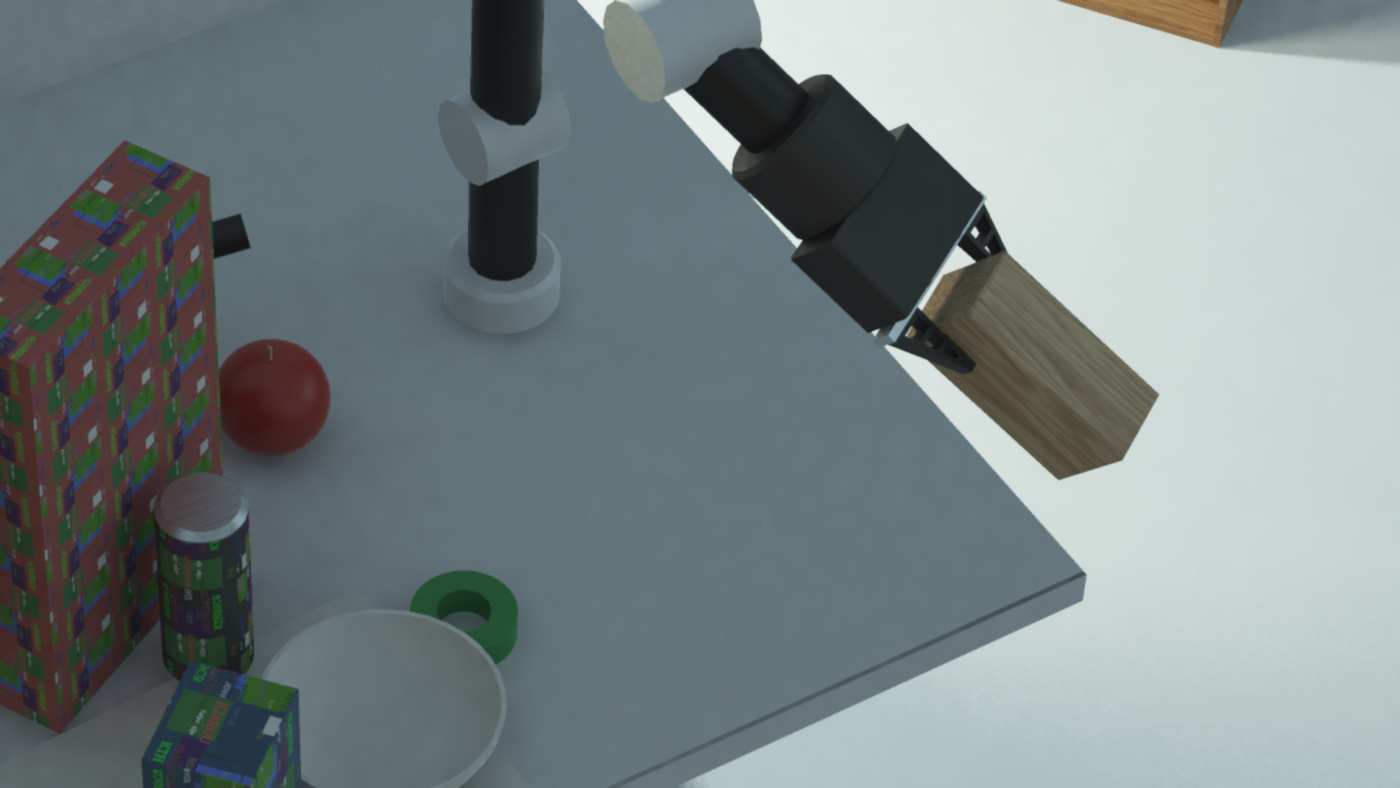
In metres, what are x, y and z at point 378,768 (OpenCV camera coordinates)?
(-0.183, 0.213, 2.712)

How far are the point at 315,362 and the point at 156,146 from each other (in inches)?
10.82

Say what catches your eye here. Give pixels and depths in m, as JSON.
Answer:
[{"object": "block", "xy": [1038, 368], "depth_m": 2.453}, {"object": "box", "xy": [99, 420], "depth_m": 2.610}]

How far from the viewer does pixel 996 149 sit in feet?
13.386

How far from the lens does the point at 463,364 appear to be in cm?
294.6

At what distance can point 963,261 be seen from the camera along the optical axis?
398.3 centimetres

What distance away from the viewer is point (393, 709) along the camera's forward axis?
8.999ft

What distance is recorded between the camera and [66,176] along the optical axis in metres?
3.047

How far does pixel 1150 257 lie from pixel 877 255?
1.596 metres

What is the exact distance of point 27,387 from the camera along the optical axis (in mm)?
2521

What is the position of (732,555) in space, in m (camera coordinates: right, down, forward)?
(0.019, 0.096, 2.845)

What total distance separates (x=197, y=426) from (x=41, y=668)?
0.540 feet

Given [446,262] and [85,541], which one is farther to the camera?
[446,262]

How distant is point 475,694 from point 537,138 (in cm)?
35.3

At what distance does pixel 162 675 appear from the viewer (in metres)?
2.762

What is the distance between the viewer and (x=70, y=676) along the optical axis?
106.54 inches

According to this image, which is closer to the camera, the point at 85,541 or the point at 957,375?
the point at 957,375

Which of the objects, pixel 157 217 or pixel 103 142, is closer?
pixel 157 217
